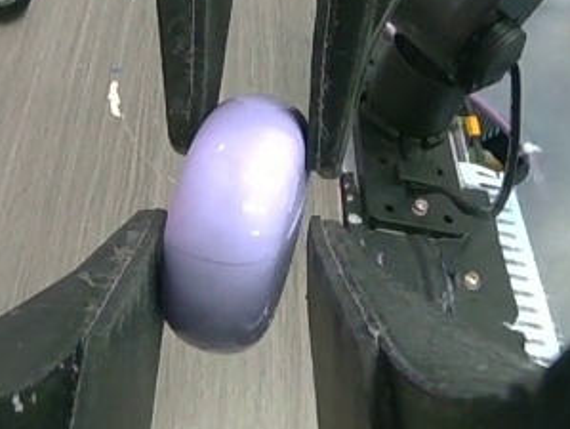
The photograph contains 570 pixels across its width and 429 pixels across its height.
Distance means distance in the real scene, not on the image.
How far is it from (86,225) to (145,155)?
6.5 cm

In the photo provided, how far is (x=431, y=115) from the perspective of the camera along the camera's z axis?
48.9cm

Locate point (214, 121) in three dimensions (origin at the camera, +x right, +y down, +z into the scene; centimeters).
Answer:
(-1.2, -1.6, 12.9)

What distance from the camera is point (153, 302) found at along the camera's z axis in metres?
0.13

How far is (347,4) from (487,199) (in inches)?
16.16

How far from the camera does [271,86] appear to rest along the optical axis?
0.52m

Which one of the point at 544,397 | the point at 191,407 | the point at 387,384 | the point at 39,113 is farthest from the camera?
the point at 39,113

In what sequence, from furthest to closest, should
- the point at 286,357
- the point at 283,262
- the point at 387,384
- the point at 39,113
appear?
the point at 39,113 > the point at 286,357 > the point at 283,262 > the point at 387,384

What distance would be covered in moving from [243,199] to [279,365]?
0.28 meters

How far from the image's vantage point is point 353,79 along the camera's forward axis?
12.7 cm

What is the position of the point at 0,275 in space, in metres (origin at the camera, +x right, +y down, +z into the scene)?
(-0.143, 0.031, 0.374)

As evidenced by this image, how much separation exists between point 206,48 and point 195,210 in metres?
0.03

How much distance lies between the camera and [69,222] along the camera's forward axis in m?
0.41

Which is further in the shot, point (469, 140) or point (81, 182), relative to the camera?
point (469, 140)

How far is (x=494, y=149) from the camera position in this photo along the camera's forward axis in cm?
55.6

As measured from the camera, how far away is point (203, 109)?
0.13m

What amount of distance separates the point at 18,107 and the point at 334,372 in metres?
0.38

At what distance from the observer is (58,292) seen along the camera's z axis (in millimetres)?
99

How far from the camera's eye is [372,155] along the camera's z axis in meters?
0.49

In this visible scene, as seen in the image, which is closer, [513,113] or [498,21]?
[498,21]

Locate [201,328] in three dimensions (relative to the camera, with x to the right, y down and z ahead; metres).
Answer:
(-0.014, 0.019, 0.127)

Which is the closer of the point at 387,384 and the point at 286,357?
the point at 387,384

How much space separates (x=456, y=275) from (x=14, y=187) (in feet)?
0.86
